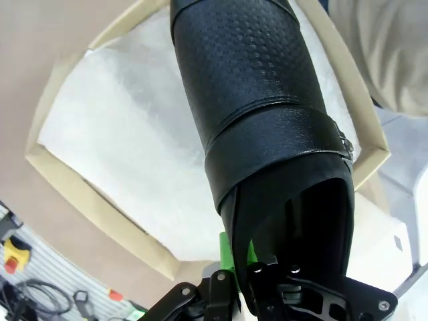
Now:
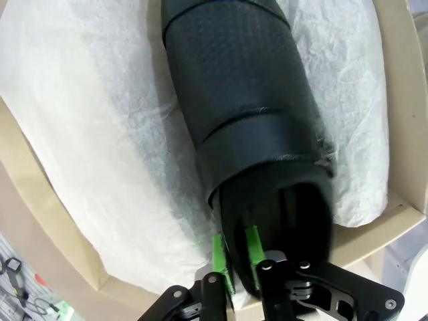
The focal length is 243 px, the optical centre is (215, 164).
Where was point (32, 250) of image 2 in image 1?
[109, 270]
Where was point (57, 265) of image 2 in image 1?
[133, 274]
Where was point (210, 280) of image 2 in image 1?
on the gripper
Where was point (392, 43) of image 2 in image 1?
[329, 47]
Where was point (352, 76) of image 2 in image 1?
hidden
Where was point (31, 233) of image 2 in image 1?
[106, 255]
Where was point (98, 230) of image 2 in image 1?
[170, 229]
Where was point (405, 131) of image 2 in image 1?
[355, 100]
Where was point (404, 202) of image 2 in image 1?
[372, 147]
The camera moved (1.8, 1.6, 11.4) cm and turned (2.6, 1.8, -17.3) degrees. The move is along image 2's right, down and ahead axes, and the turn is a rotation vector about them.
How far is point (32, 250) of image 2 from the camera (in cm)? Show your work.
Same point in image 1: (109, 270)
Lens distortion: too large to triangulate
Estimated depth: about 31.1 cm
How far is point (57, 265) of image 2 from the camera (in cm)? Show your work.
Same point in image 1: (133, 274)
Lens distortion: too large to triangulate
Estimated depth: about 32.2 cm
